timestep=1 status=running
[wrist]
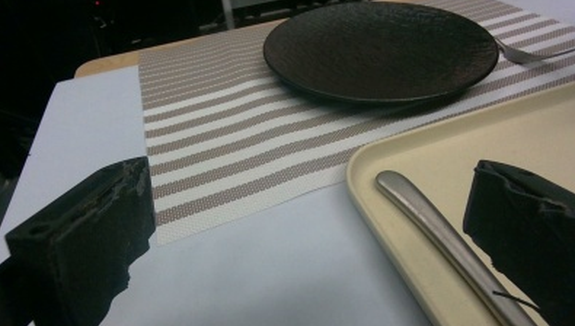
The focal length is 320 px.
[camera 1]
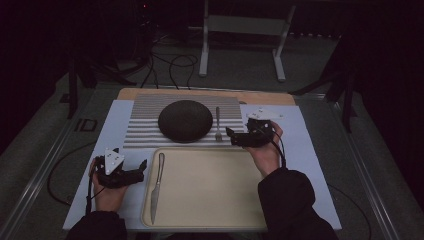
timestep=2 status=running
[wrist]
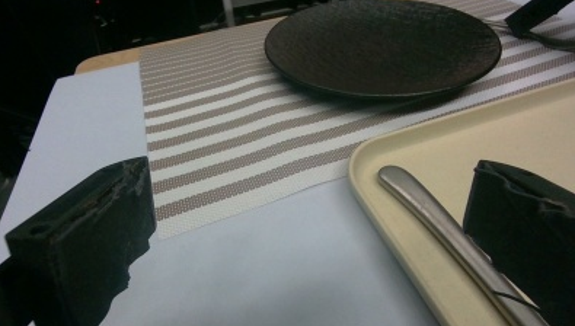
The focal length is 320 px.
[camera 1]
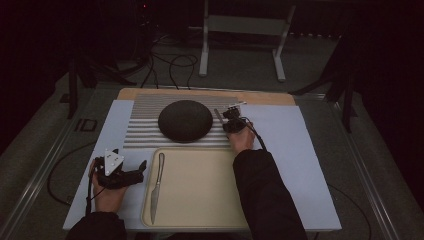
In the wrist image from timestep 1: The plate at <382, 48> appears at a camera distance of 31.6cm.
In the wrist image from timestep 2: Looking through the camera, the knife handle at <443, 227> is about 16.6cm away.
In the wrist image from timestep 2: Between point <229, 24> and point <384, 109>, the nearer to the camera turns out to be point <384, 109>.
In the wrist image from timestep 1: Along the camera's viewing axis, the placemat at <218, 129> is 25.2cm out.
